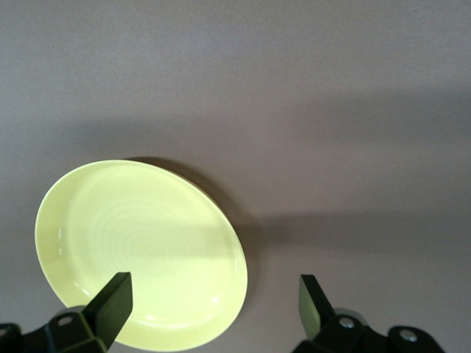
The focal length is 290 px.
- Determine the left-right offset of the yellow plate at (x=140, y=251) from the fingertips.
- Looks like 0.073 m left.
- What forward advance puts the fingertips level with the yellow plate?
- It's 0.085 m.
